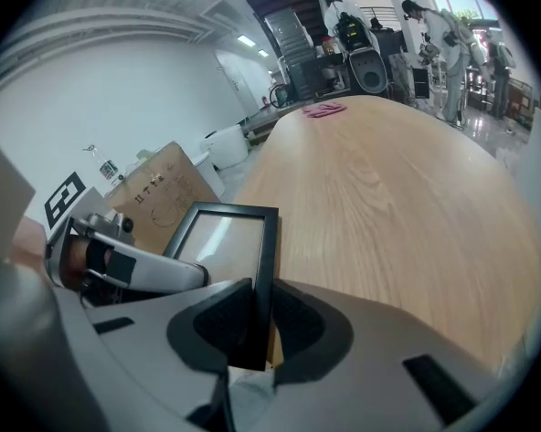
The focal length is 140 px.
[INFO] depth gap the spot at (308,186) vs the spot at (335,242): 6.6 cm
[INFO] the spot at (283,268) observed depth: 12.1 cm
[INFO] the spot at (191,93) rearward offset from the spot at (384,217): 137.1 cm
